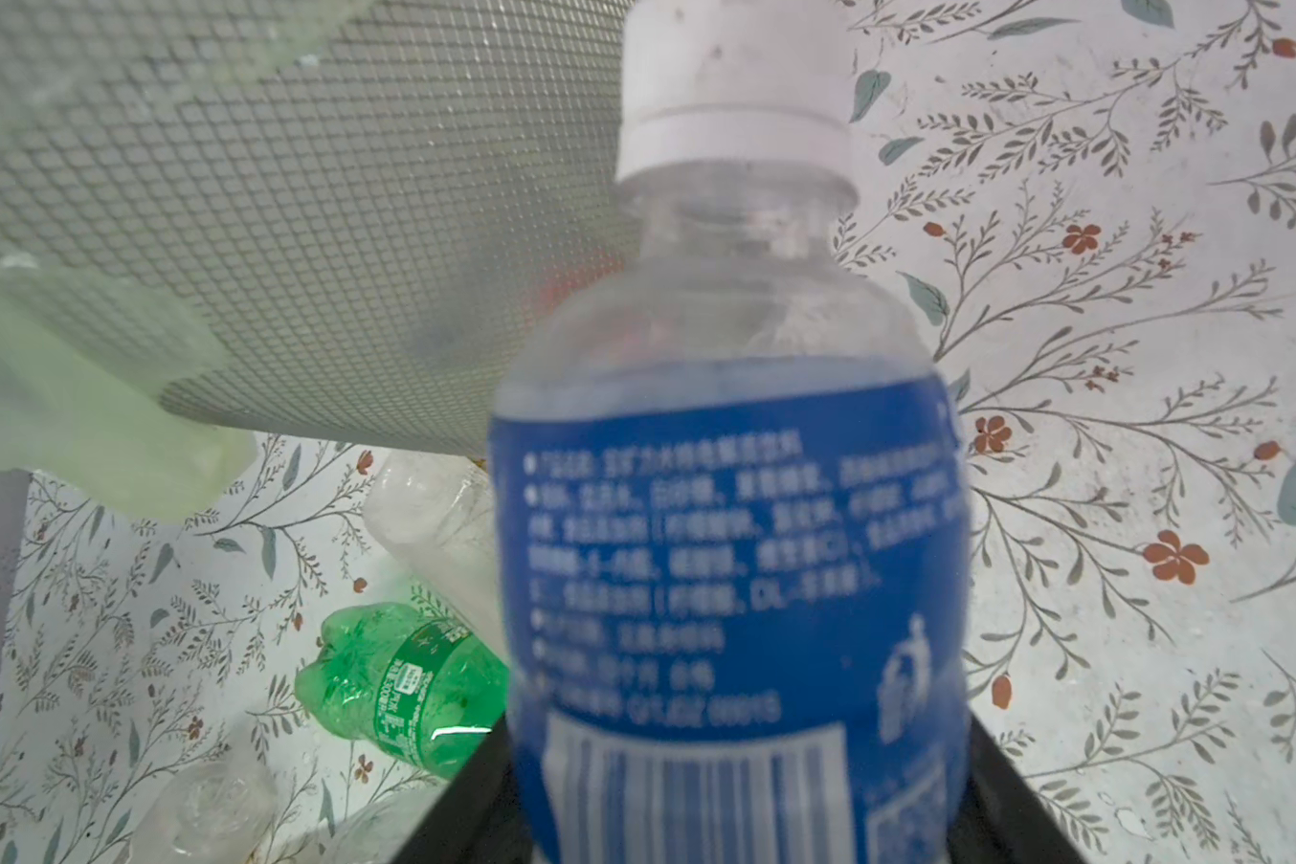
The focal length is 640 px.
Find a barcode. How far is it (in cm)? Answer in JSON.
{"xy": [704, 836], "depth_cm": 5.6}
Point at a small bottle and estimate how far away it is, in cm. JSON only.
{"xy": [194, 840], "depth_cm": 34.7}
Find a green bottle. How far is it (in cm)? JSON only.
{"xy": [405, 680], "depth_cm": 29.3}
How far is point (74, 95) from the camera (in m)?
0.09
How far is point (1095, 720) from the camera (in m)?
0.23
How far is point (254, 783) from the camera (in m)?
0.40
